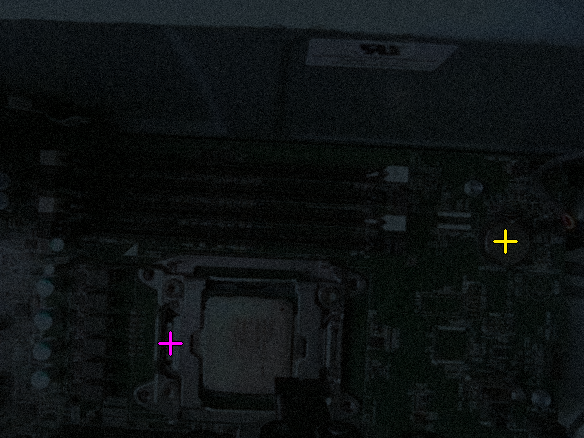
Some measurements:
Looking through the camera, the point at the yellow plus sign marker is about 20.5 cm away.
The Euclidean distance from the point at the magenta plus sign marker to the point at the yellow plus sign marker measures 15.6 cm.
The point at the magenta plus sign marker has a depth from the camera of 19.9 cm.
